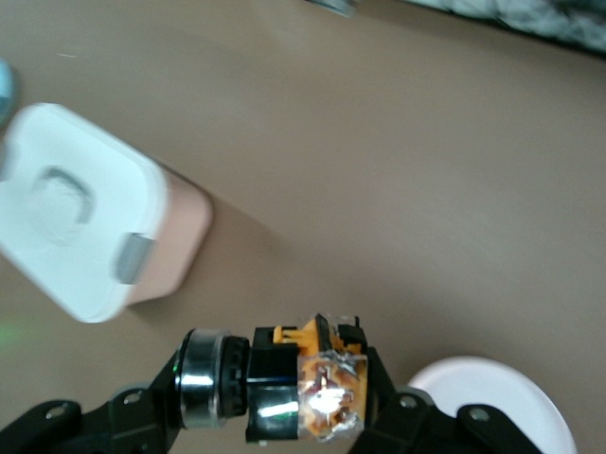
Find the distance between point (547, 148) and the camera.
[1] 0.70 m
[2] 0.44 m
2
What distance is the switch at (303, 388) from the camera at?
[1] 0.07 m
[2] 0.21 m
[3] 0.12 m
3
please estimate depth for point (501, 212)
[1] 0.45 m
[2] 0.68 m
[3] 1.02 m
1
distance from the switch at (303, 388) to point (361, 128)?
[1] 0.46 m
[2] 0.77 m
1
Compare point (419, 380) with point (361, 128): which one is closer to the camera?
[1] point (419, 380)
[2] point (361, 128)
1
